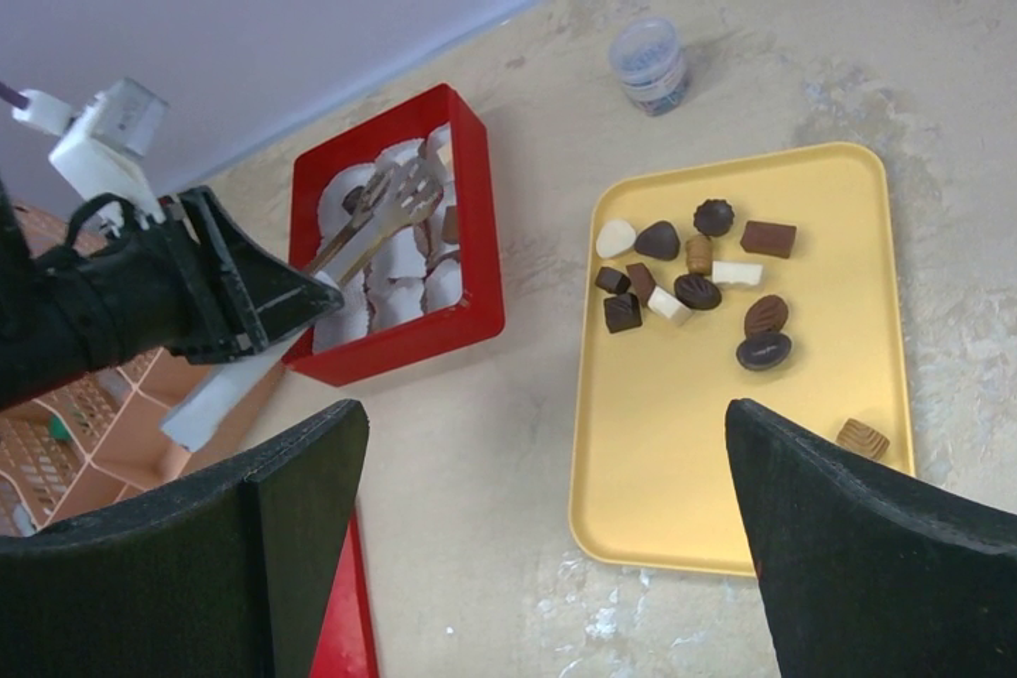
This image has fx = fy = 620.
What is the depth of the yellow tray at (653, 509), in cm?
42.8
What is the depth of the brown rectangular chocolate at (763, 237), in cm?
43.0
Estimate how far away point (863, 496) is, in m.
0.086
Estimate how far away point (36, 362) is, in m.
0.287
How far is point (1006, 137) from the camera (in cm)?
41.0
